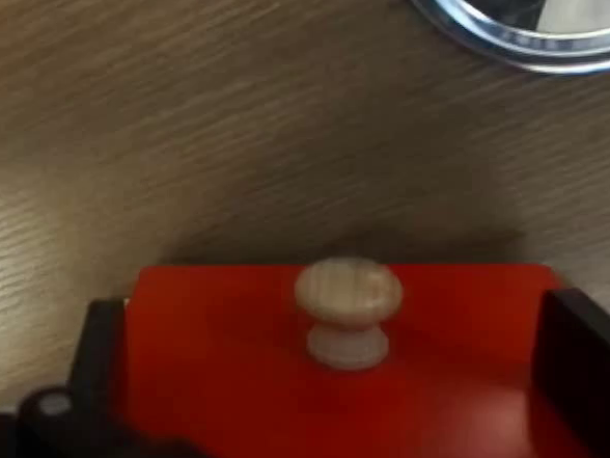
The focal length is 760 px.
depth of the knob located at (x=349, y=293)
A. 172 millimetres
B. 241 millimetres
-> A
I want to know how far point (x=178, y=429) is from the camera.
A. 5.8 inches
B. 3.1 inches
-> A
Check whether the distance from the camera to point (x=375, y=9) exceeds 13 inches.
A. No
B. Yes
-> A
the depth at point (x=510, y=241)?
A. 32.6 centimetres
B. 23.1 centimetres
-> B
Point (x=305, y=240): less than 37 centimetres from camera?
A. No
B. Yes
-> B
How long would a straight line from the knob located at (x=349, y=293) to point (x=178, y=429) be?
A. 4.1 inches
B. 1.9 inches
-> B
